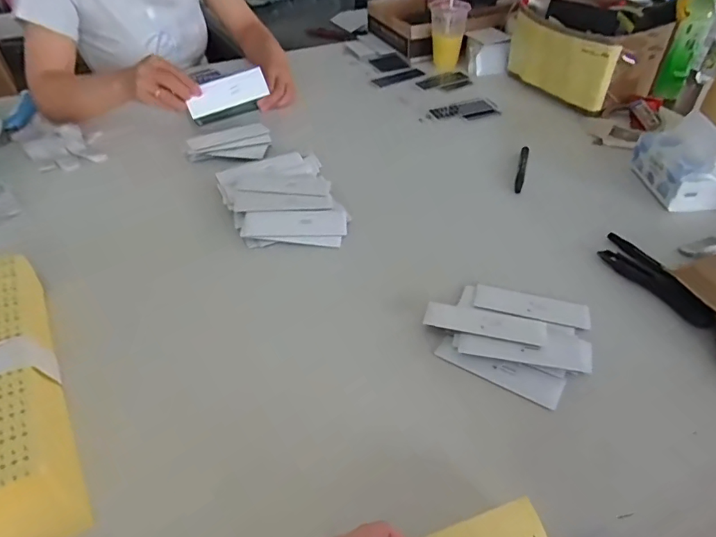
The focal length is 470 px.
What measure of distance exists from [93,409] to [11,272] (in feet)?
0.69

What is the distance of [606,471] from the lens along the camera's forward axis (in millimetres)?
412

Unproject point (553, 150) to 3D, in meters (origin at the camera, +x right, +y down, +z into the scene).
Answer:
(0.342, -0.203, 0.806)

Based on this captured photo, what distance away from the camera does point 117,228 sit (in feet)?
2.34

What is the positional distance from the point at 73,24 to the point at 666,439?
1.12 m

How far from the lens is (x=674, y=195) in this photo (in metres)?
0.67

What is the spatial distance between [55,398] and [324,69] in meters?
0.84

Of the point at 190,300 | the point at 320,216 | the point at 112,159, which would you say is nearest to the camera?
the point at 320,216

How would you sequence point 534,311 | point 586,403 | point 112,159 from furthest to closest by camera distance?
1. point 112,159
2. point 534,311
3. point 586,403

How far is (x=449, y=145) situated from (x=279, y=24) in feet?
3.70

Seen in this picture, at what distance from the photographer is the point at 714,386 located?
460 millimetres

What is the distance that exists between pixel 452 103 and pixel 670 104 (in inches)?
18.73

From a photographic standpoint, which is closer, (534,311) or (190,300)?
(534,311)

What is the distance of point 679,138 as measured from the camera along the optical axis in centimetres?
69.8

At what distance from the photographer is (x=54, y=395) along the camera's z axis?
1.543 feet

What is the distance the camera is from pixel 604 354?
0.49m

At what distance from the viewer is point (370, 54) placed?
112.2cm

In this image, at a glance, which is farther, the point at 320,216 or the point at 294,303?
the point at 294,303

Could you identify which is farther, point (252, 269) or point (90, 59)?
point (90, 59)

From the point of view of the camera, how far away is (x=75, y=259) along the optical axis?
682 millimetres

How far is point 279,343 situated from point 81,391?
0.27m

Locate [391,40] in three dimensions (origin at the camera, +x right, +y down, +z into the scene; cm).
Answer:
(8.3, -53.6, 114.8)

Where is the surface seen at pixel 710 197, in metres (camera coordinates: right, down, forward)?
(0.523, -0.105, 0.661)
